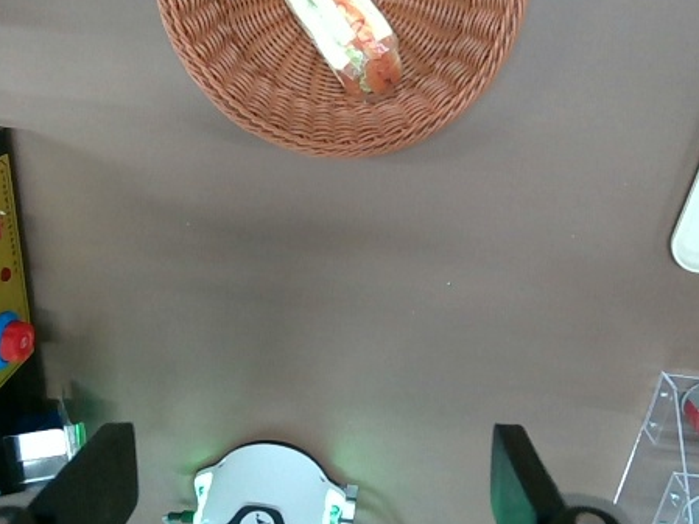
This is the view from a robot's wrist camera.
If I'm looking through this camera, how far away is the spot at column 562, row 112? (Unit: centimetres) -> 54.4 centimetres.
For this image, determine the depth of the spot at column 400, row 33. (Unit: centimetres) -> 51.5 centimetres.
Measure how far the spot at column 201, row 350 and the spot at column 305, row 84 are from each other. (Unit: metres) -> 0.327 metres.
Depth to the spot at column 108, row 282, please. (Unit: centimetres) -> 65.8 centimetres.
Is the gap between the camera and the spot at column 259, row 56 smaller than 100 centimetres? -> Yes.
